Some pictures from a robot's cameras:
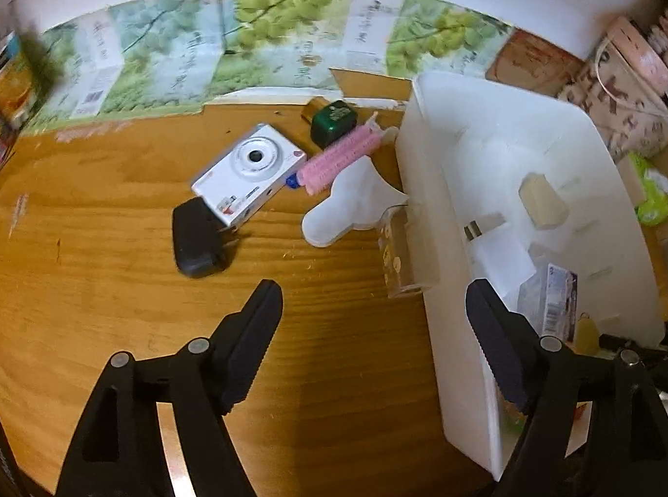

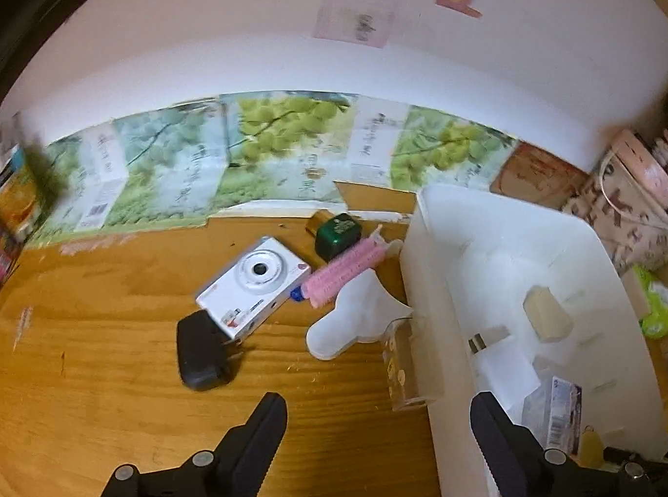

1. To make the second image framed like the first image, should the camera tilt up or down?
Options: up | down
down
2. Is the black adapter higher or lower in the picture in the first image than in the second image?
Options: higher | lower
higher
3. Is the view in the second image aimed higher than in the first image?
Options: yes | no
yes
